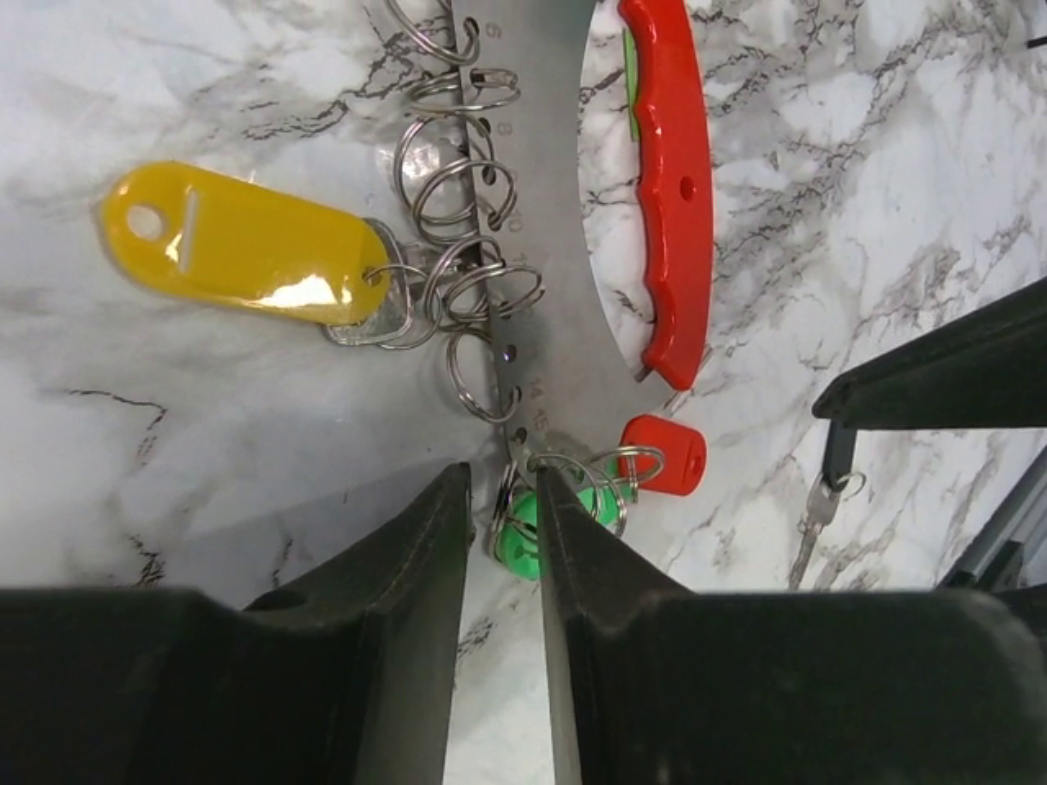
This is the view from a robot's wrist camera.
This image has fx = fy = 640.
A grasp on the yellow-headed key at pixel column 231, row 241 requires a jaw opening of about 0.9 inches.
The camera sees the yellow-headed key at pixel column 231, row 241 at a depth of 4.4 inches.
